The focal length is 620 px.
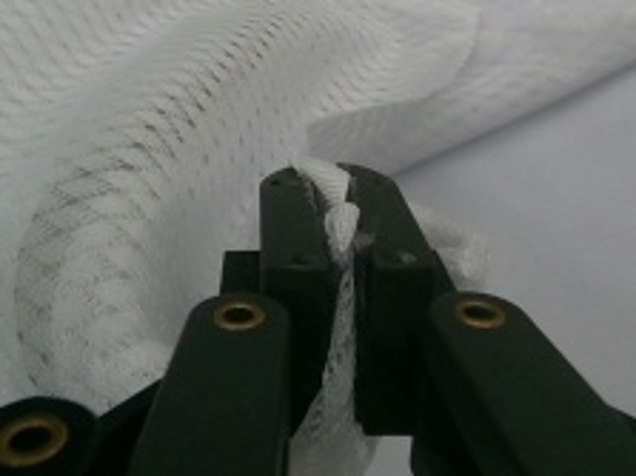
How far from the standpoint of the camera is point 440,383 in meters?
0.071

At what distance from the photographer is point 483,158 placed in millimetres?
205

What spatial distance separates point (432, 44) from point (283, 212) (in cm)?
14.2

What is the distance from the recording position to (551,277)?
18.2 centimetres

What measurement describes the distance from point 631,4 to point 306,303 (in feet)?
0.660

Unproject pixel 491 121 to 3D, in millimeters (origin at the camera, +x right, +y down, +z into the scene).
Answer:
(58, -39, 207)

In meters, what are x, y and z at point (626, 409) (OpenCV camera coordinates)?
(0.078, 0.043, 0.163)

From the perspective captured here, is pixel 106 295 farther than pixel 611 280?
No

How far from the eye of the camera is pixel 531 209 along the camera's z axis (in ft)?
0.635

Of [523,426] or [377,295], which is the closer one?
[523,426]

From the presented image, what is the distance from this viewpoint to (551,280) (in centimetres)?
18.2

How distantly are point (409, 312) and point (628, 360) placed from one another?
0.115 m

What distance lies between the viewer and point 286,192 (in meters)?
0.099

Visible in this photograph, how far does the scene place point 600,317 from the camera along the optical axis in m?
0.175

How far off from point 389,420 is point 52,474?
44 mm

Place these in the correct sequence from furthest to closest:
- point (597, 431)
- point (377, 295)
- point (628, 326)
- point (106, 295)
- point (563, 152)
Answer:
point (563, 152) → point (628, 326) → point (106, 295) → point (377, 295) → point (597, 431)

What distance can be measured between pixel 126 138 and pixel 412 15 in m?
0.137

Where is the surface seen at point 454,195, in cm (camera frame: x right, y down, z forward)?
(4.3, -1.4, 19.9)

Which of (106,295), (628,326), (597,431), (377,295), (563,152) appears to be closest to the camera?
(597,431)

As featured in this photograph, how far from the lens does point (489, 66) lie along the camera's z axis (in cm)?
20.9

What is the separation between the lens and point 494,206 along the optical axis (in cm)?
19.6

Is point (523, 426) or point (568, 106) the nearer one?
point (523, 426)

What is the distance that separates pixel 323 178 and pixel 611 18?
15.8cm
